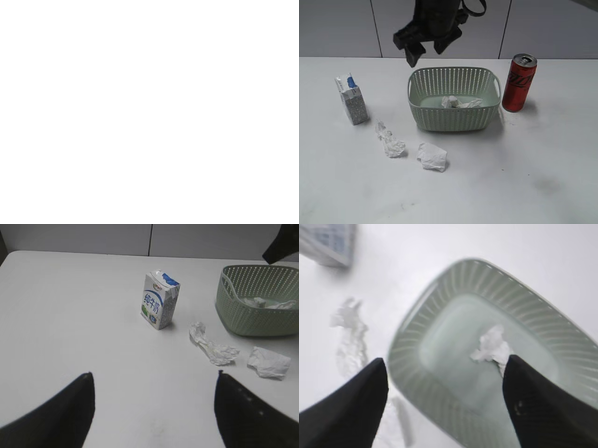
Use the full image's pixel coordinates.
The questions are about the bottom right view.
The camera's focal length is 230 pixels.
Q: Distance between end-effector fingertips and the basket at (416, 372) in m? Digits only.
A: 0.160
